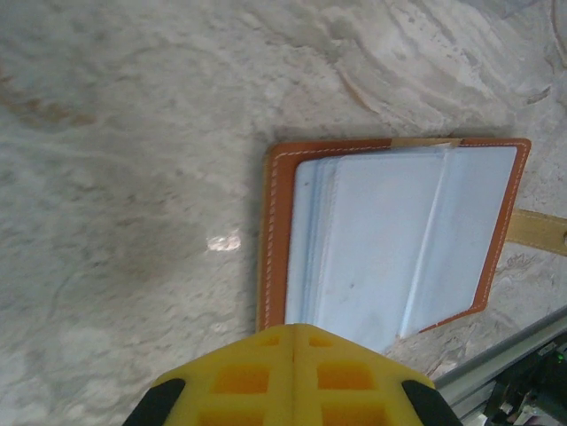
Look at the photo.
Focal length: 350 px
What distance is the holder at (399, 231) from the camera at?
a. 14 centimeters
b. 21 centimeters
a. 14 centimeters
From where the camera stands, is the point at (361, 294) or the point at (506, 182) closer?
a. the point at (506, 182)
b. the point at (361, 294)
b. the point at (361, 294)
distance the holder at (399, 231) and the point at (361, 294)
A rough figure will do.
3 centimeters
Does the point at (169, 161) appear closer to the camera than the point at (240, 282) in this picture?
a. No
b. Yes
b. Yes
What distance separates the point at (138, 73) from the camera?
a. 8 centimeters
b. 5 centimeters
a. 8 centimeters
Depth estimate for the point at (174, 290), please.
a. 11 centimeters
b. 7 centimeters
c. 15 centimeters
a. 11 centimeters
